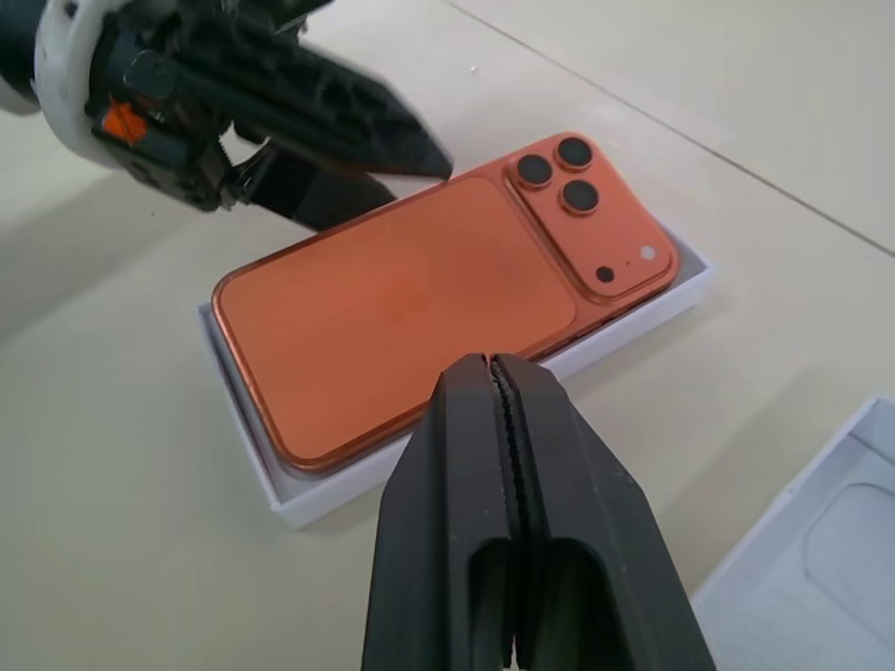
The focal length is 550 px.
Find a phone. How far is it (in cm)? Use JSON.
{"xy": [529, 250], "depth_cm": 20.6}
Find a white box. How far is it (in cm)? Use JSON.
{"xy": [299, 496], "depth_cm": 16.8}
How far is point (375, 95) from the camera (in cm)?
14.8
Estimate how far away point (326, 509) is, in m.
0.180
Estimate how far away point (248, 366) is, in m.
0.178
